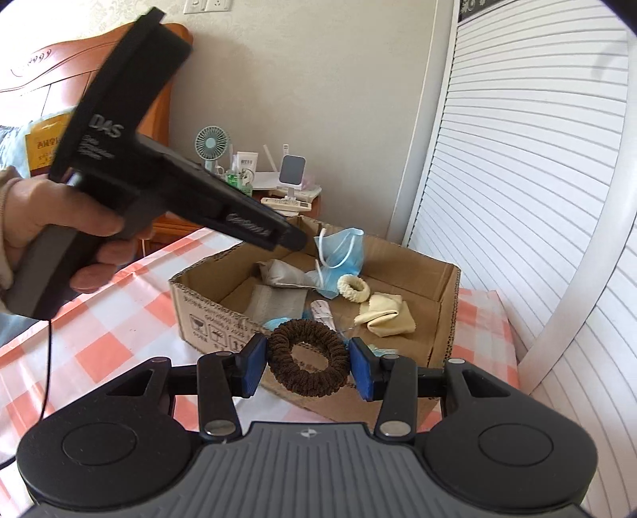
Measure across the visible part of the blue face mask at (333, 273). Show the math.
Actual size ≈ 8.5 cm
Endpoints: (329, 298), (342, 230)
Size in the image = √((342 − 329)² + (298 − 230)²) = 69 px
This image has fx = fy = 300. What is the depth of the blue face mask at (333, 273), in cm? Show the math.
Depth = focal length × actual size ÷ size in the image = 300 × 8.5 ÷ 69 = 37.0 cm
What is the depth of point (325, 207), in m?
1.050
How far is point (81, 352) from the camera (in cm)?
24.4
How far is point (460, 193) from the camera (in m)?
0.641
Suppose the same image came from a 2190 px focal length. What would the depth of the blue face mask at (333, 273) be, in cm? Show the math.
Depth = focal length × actual size ÷ size in the image = 2190 × 8.5 ÷ 69 = 269.8 cm
